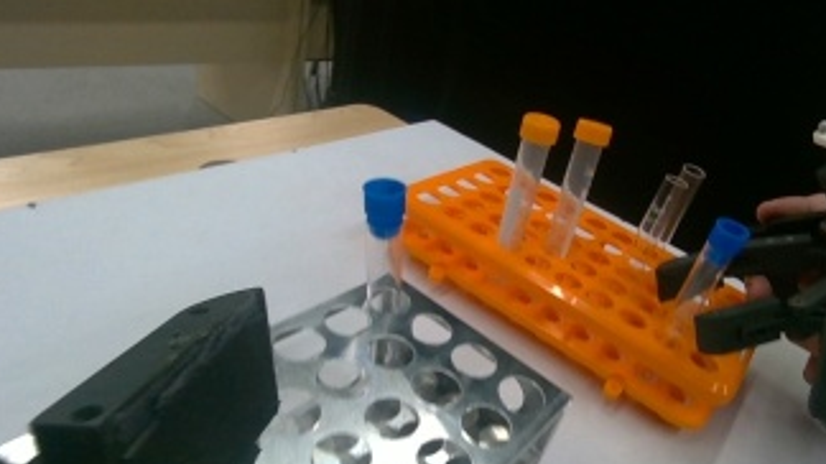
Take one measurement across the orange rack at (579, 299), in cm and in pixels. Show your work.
True size ≈ 24.3 cm
Edge pixels: (424, 180), (737, 391)
Size in pixels = √((737 - 424)² + (391 - 180)²) = 377 px
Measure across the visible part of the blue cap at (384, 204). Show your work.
True size ≈ 2.2 cm
Edge pixels: (384, 179), (384, 238)
Size in pixels = 238 - 179 = 59 px
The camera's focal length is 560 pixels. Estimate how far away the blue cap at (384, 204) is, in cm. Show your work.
Depth = focal length × true size / size in pixels = 560 × 2.2 / 59 = 20.9 cm
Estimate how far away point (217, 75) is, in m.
1.94
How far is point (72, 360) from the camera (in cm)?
26.0
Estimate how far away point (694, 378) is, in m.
0.29
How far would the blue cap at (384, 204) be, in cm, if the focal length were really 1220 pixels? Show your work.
Depth = focal length × true size / size in pixels = 1220 × 2.2 / 59 = 45.5 cm
